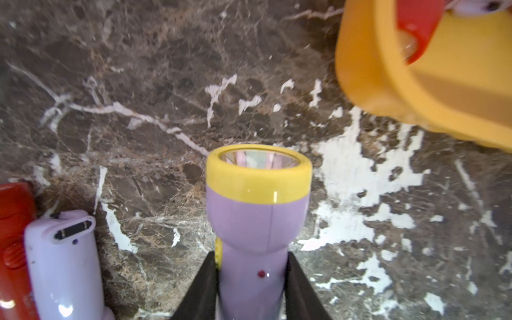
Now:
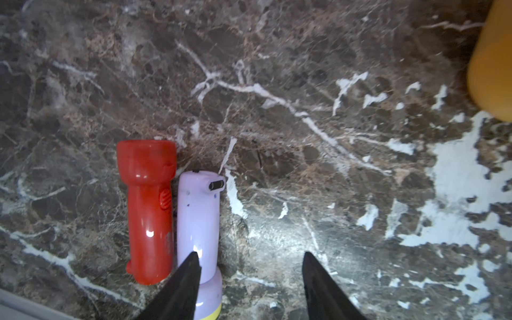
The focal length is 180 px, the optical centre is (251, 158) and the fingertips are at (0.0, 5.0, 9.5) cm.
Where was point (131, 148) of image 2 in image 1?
out of view
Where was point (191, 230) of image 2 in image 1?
[49, 287]
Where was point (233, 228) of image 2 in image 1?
[125, 265]
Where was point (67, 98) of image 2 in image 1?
out of view
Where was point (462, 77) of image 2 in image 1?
[334, 69]
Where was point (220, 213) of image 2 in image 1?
[105, 253]
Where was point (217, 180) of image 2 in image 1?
[73, 224]
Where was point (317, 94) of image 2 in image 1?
[186, 106]
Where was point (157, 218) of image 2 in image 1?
[7, 281]
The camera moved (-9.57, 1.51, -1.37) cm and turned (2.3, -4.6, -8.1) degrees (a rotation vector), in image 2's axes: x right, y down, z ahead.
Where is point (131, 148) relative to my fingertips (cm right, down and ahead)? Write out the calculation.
Match in image 1: out of view, so can't triangulate
Depth ≈ 14.0 cm
Right of the camera = (x - centre x) * depth / focal length = (131 - 251) * 14.0 / 180 = -9.3 cm
Down from the camera = (y - centre y) * depth / focal length = (148 - 158) * 14.0 / 180 = -0.8 cm
From the fingertips = (right, down, depth) - fingertips = (-9.3, -0.8, 14.0) - (0.0, 5.0, 9.5) = (-9.3, -5.8, 4.5) cm
Would closing now pinch that exact spot? no
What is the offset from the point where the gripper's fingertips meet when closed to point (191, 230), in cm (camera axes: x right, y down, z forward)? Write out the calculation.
Match in image 1: (49, 287)
Lens distortion: small
Without the rotation = (49, 287) rotated by (-2.3, 4.6, 8.1) degrees = (59, 259)
Parallax in x = 59 - 191 = -132 px
Pixels from centre = 59 - 251 = -192 px
Depth = (focal length * move right - pixels from centre * move ahead) / parallax = (180 * (-9.57) - (-192) * (-1.37)) / (-132) = (-1722.6 - 263.04) / (-132) = -1985.64 / (-132) = 15.0 cm
Right of the camera ≈ -5.0 cm
Down from the camera ≈ 5.6 cm
From the fingertips = (right, down, depth) - fingertips = (-5.0, 5.6, 15.0) - (0.0, 5.0, 9.5) = (-5.0, 0.6, 5.5) cm
Would closing now pinch that exact spot? no
